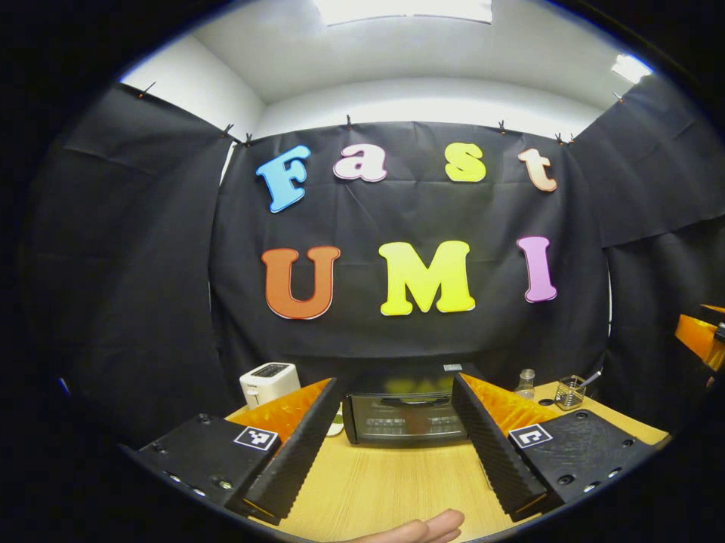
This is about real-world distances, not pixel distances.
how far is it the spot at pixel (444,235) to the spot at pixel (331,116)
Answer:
Approximately 107.9 cm.
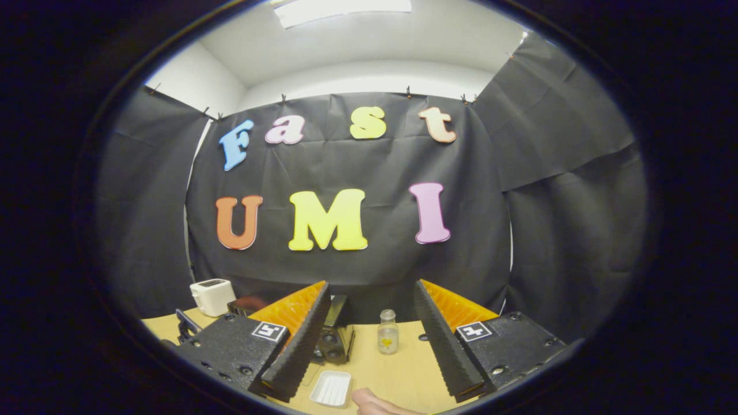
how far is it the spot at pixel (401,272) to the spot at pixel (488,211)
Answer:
Approximately 53.2 cm.
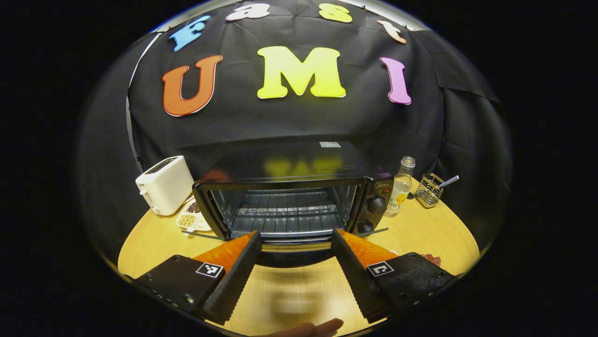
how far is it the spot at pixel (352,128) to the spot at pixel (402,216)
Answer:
Approximately 38.9 cm.
